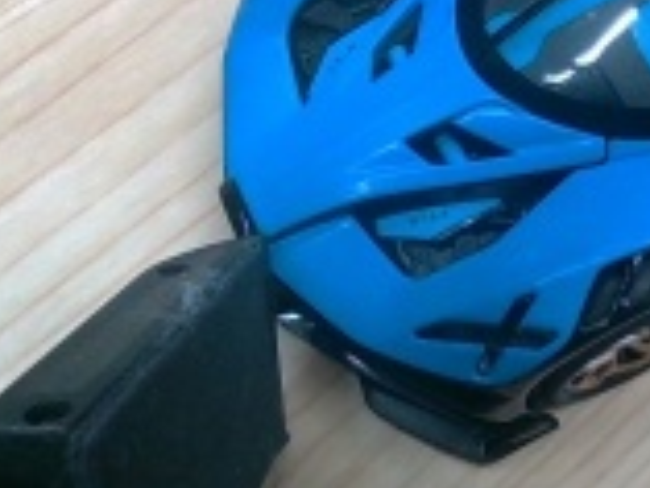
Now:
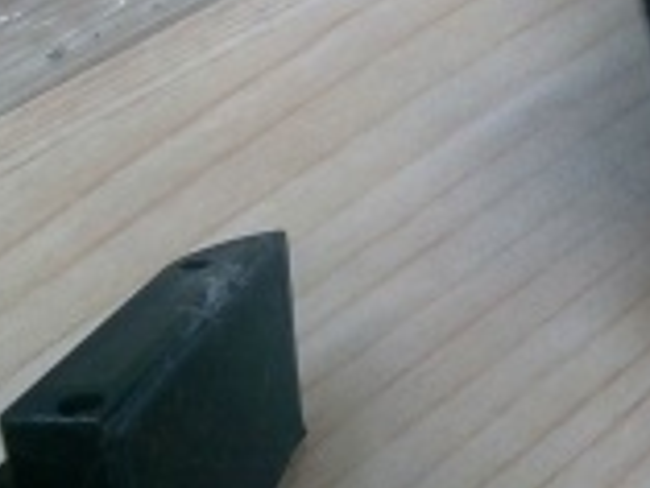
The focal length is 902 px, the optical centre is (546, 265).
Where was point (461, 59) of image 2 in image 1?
hidden
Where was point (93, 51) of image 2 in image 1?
out of view
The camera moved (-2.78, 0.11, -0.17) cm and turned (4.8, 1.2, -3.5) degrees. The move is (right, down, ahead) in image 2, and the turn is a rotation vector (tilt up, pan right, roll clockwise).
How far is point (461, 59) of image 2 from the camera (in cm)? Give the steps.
Same point in image 1: hidden, so can't triangulate
Depth by eye ≈ 13.0 cm
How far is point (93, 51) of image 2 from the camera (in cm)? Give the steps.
Same point in image 1: out of view, so can't triangulate
Depth by eye ≈ 12.7 cm
